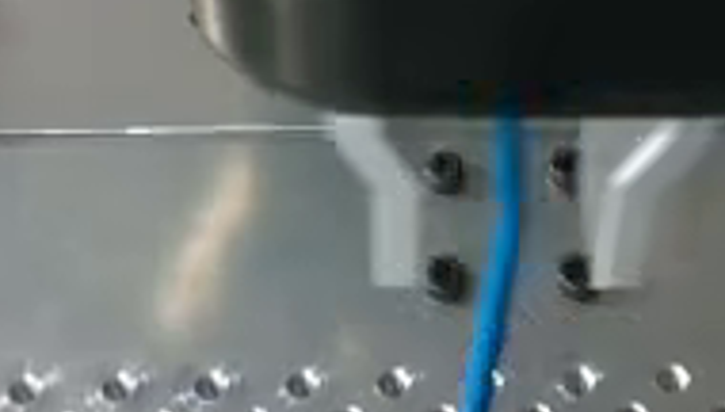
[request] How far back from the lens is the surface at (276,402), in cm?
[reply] 25.1 centimetres.
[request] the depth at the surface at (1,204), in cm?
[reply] 28.7 centimetres.
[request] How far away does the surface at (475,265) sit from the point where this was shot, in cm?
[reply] 26.7 centimetres.
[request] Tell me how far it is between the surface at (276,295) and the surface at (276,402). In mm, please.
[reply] 27 millimetres.
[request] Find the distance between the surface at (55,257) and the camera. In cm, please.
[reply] 27.7 centimetres.
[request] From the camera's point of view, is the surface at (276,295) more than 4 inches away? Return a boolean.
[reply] True
